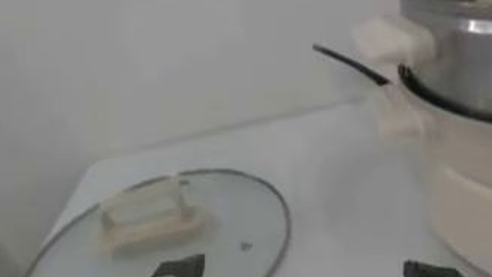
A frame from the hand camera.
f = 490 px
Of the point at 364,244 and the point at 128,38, the point at 364,244 is lower.
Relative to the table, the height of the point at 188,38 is 14.2 centimetres.
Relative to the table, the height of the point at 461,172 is 9.0 centimetres.
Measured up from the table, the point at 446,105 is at 14.5 centimetres.
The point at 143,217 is 3.7 centimetres above the table.
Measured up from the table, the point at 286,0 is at 16.2 centimetres.
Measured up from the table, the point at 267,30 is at 12.9 centimetres.
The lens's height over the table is 29.8 centimetres.
